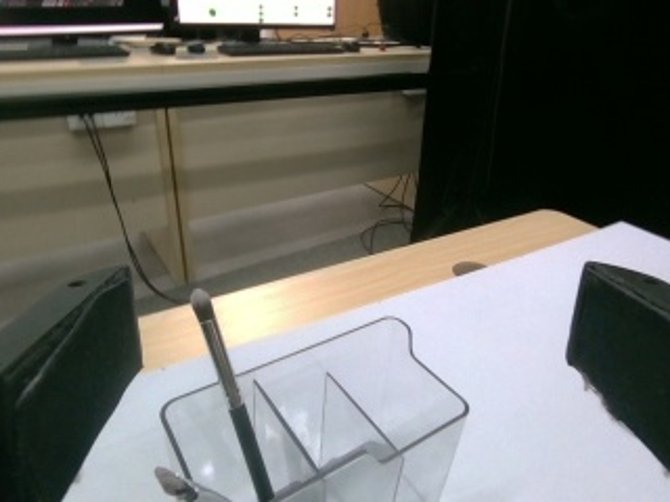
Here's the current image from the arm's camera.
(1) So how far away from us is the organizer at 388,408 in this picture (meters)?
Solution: 0.25 m
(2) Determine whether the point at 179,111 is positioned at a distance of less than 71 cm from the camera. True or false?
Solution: false
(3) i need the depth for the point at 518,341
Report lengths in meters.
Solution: 0.39 m
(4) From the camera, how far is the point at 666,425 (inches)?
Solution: 3 in
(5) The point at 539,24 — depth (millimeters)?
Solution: 1254 mm
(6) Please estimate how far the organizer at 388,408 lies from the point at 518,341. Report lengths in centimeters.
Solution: 19 cm
